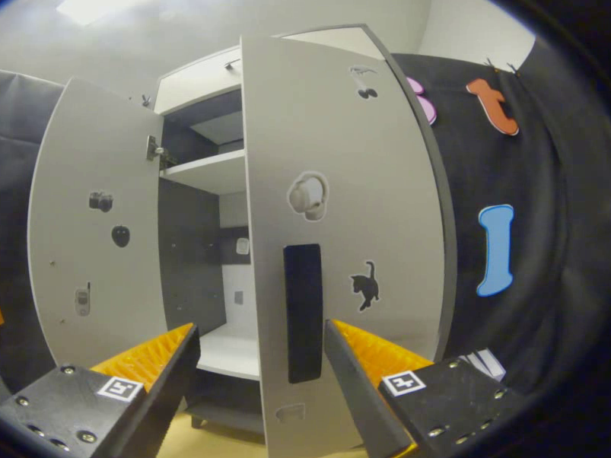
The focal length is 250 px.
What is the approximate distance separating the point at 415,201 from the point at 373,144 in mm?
92

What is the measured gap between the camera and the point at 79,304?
222mm

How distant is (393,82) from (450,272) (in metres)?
0.32

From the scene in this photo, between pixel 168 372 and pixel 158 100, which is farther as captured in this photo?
pixel 158 100

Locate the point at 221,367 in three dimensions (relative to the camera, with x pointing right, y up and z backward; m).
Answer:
(-0.130, -0.274, -0.340)

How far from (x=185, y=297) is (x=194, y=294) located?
0.125 feet

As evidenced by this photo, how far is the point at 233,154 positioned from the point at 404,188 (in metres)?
0.29

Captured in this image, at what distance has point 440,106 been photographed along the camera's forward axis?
60.6cm

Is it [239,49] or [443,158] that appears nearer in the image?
[239,49]

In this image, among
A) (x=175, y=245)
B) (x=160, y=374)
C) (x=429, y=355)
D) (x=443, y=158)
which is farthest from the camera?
(x=443, y=158)

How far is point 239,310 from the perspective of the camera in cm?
66.3

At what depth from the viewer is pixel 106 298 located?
27.5 cm

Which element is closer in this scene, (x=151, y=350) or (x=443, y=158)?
(x=151, y=350)

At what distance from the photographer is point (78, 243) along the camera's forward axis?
23.7cm

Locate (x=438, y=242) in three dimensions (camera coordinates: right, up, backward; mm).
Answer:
(177, -20, -289)

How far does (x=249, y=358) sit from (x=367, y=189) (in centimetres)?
39.5

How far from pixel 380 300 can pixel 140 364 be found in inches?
9.04

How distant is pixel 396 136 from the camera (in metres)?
0.28

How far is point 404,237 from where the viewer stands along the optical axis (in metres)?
0.27

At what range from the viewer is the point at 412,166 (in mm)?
284

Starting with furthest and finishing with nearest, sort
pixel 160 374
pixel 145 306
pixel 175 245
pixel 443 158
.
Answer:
1. pixel 443 158
2. pixel 175 245
3. pixel 145 306
4. pixel 160 374

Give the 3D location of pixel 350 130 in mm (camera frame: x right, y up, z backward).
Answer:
(54, 122, -250)

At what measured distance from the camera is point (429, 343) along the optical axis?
277 millimetres
